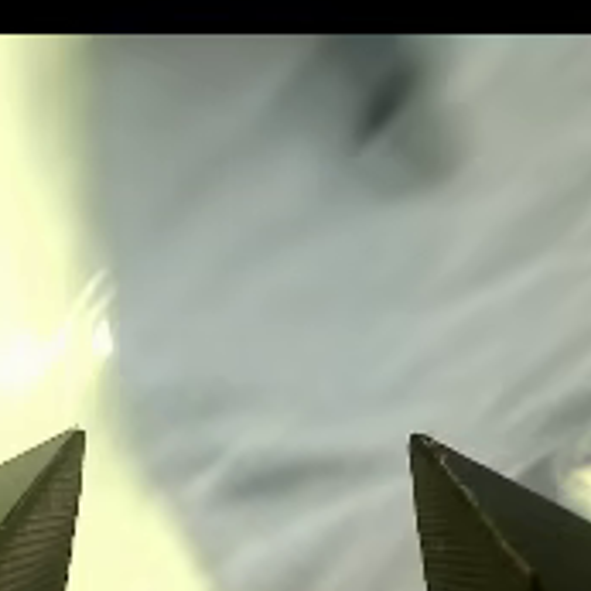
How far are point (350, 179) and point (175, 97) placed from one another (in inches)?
2.36

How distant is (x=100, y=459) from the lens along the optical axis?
0.806 feet

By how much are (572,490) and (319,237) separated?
25.0 centimetres

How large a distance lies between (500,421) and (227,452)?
0.426 ft

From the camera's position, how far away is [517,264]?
289 mm

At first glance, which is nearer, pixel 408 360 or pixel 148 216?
pixel 148 216

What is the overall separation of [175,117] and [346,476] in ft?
0.55

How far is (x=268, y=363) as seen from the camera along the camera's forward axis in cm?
25.7

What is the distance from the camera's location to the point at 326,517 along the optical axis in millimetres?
324

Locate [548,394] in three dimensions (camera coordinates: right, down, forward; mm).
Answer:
(106, 42, 350)

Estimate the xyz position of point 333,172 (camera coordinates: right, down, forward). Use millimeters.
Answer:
(10, -34, 228)

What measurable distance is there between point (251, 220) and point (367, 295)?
5.5 cm

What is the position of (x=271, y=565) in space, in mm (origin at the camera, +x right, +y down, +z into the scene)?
(-10, 109, 325)

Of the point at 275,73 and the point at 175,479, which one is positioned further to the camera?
the point at 175,479

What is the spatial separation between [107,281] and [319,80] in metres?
0.07

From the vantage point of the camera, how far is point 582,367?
1.147 feet

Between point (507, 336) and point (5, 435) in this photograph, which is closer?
point (5, 435)

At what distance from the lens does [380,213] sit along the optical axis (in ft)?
0.80

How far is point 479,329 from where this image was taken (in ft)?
0.98

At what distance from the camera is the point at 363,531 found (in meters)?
0.34

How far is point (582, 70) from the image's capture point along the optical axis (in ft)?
0.83
